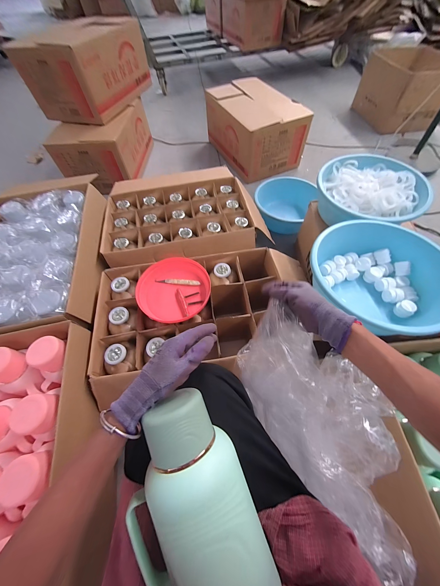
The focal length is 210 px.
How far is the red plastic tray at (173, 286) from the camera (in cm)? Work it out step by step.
Endpoints: (135, 291), (210, 291)
Physical size ≈ 25.1 cm
Size in the image = 210 - 135 = 75 px
Depth = focal length * physical size / size in the image = 210 * 25.1 / 75 = 70.3 cm
